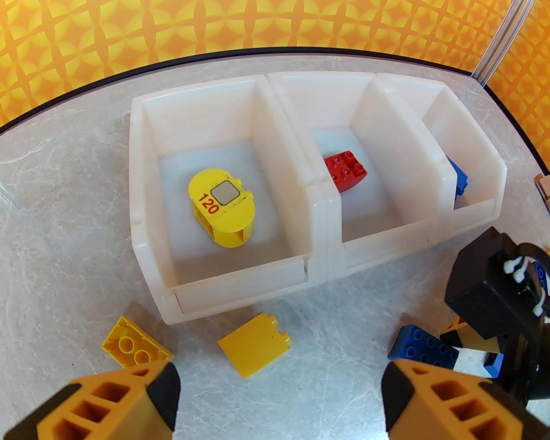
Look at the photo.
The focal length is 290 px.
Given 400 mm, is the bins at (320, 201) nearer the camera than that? Yep
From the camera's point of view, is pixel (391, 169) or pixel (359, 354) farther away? Pixel (391, 169), it's more distant.
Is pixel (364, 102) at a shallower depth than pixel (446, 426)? Nope
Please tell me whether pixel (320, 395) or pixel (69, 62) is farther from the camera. It would be pixel (69, 62).
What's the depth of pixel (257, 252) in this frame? Close to 241 mm.
